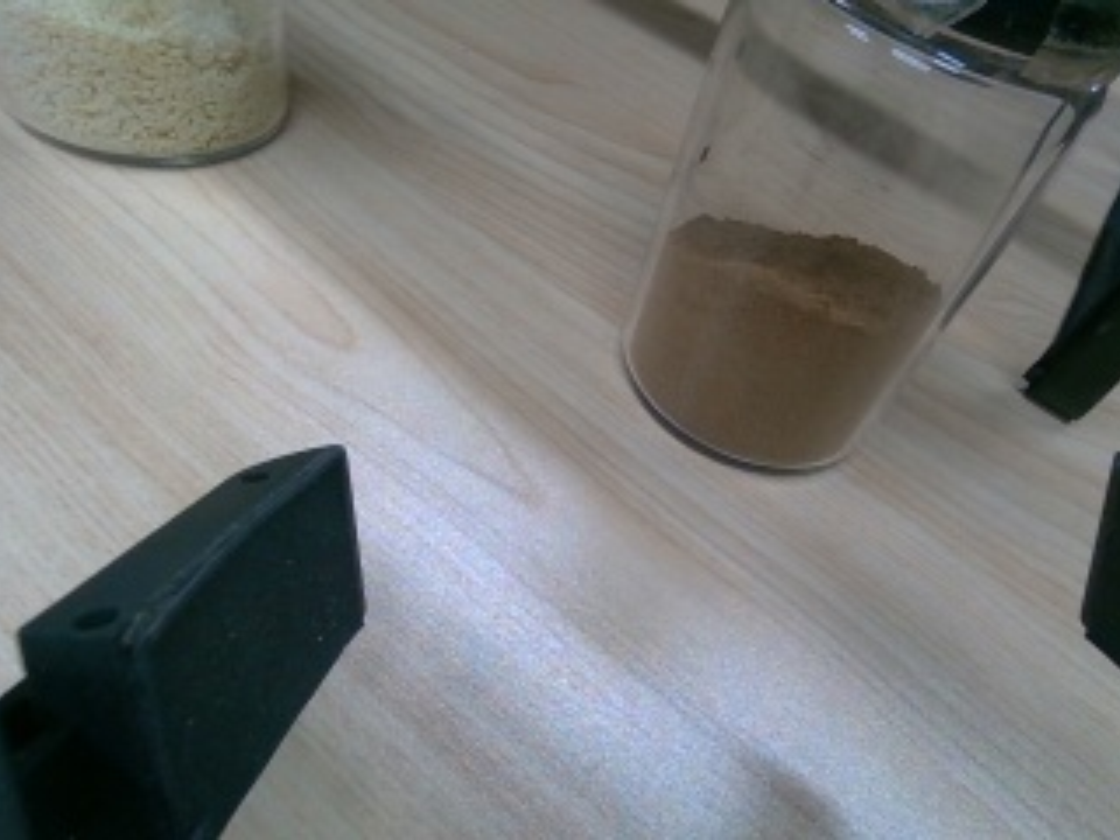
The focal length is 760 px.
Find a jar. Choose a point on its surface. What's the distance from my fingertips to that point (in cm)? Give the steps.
Where the fingertips would meet: pixel (713, 464), depth ≈ 11.2 cm
Jar: pixel (894, 113), depth ≈ 10.3 cm
Forward = object depth - fingertip depth = 10.3 - 11.2 = -0.9 cm
Right of the fingertips ≈ 2.4 cm
Down from the fingertips ≈ -4.8 cm
Straight-line distance = √(forward² + right² + down²) = √((-0.9)² + 2.4² + (-4.8)²) = 5.4 cm
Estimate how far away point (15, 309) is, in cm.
13.3
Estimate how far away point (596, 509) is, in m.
0.14
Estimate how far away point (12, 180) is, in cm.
15.4
